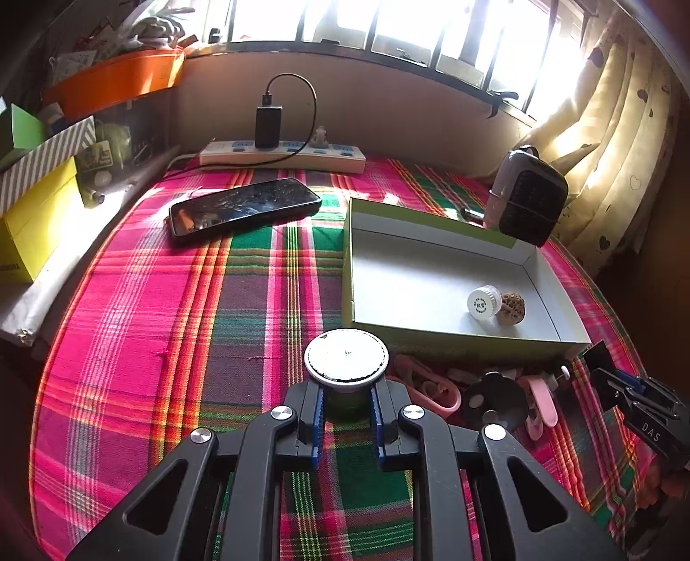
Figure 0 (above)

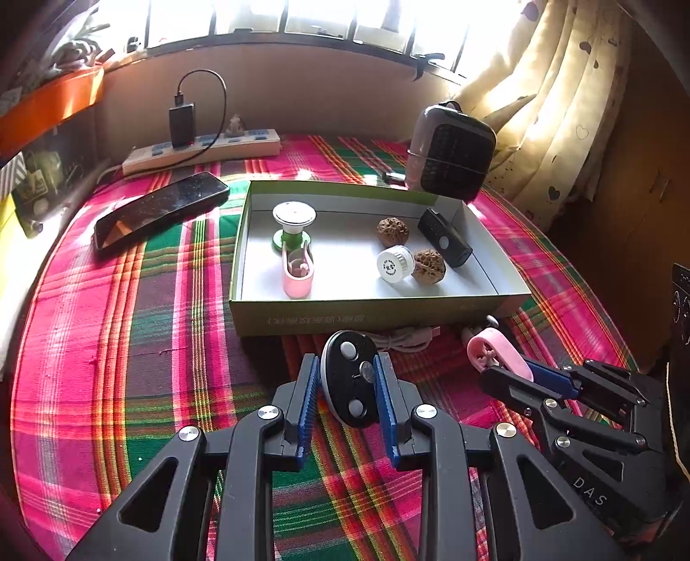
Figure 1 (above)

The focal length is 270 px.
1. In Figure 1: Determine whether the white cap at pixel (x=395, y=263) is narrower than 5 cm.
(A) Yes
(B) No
(A) Yes
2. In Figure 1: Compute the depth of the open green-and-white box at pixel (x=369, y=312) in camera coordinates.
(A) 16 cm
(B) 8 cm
(A) 16 cm
